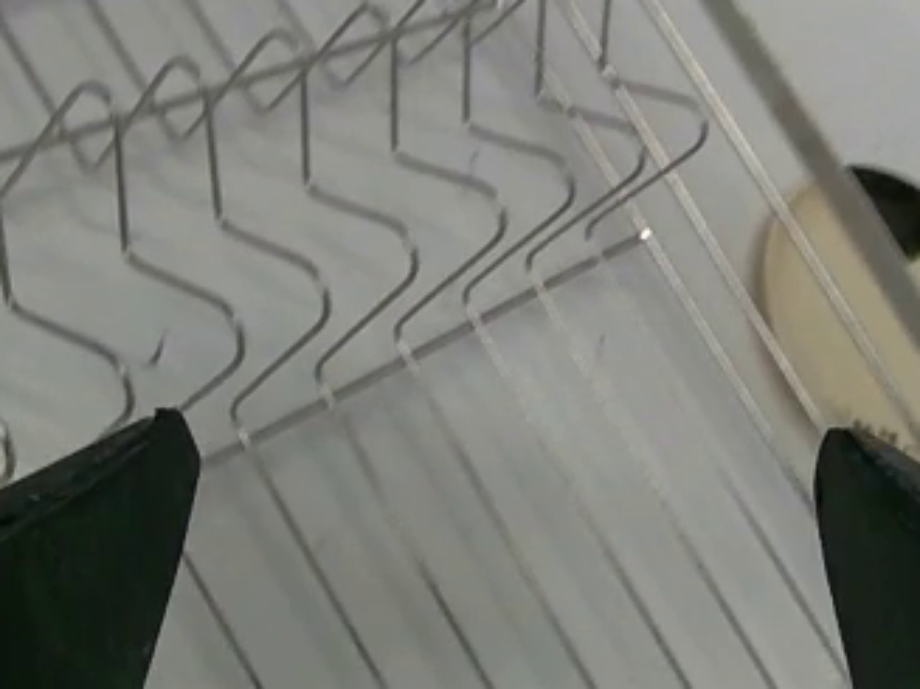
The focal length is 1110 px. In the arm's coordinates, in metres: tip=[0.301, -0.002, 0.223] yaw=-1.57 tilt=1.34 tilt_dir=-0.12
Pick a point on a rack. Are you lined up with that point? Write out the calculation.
Rack: pixel (246, 82)
Going straight down, the gripper lands at: (178, 640)
Error right in the image ~ -0.007 m (as if seen from straight overhead; perspective puts the point's pixel right of the landing spot)
Error up in the image ~ 0.192 m
Image right, in the arm's axes = (cos(yaw), sin(yaw)) = (cos(-1.57), sin(-1.57)) = (0.001, -1.000)
Image up, in the arm's axes = (-sin(yaw), cos(yaw)) = (1.000, 0.001)
Move = error right * image right + error up * image up = -0.007 * (0.001, -1.000) + 0.192 * (1.000, 0.001) = (0.192, 0.007) m
Target = tip + move = (0.301, -0.002) + (0.192, 0.007) = (0.493, 0.005) m
Distance to move = sqrt(0.192**2 + 0.007**2) = 0.192 m
Lined up (within 0.02 m)? 0.192 >= 0.02, so no
